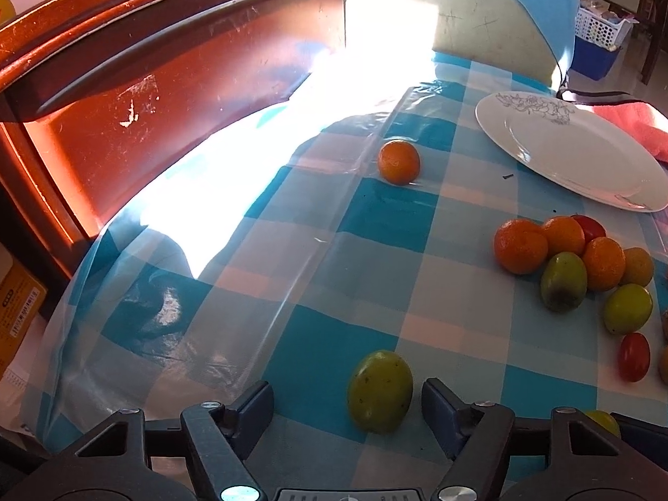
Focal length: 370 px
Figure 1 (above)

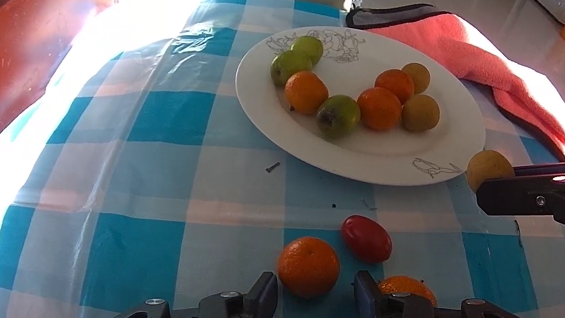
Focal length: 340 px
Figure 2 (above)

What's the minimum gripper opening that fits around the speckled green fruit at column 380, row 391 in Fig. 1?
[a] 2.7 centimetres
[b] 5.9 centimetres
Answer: a
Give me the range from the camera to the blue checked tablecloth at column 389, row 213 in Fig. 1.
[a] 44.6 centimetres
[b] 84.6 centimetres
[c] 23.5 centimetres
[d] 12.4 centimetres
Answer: c
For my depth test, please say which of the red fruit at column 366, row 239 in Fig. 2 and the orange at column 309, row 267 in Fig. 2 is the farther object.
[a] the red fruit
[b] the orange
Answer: a
